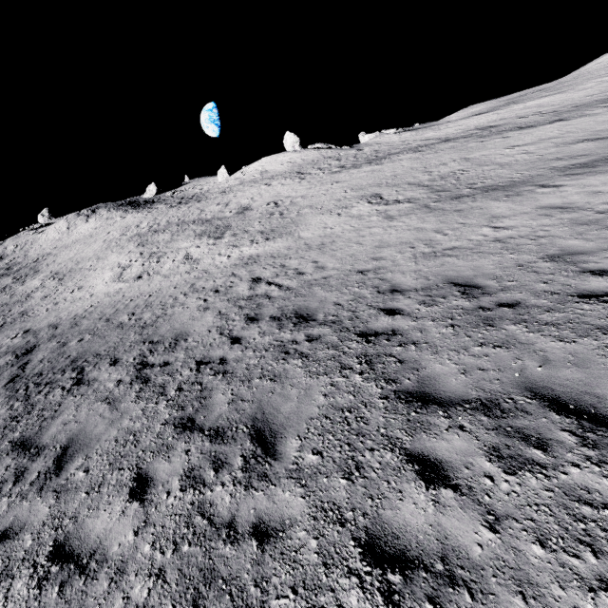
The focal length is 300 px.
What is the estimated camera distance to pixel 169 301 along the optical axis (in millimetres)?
13734

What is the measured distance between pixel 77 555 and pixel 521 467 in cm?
542

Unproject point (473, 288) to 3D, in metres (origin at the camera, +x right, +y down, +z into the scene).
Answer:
(3.94, -0.36, 7.07)

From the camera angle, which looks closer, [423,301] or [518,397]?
[518,397]

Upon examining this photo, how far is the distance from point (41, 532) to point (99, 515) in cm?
88

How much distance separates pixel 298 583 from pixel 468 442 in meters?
2.42

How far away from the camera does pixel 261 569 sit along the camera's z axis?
310 centimetres

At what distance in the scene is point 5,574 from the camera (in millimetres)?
3889

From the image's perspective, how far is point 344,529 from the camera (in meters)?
3.21

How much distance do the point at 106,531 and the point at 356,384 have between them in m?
4.06

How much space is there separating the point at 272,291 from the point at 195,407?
5.82m

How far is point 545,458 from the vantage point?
10.8 feet

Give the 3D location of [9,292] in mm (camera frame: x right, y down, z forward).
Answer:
(-25162, -1016, 26016)

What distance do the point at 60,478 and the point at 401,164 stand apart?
1048 inches

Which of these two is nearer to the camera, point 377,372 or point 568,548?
point 568,548

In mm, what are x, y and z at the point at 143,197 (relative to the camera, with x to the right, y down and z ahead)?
(-31561, -21072, 59938)

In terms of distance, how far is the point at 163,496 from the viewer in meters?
4.27

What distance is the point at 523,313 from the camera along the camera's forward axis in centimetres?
569

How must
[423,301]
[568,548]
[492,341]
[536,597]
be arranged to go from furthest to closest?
[423,301]
[492,341]
[568,548]
[536,597]

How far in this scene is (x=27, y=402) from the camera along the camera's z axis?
330 inches

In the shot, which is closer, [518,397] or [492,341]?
[518,397]

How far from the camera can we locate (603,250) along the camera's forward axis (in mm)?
6871

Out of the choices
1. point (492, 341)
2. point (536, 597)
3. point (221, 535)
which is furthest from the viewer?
point (492, 341)
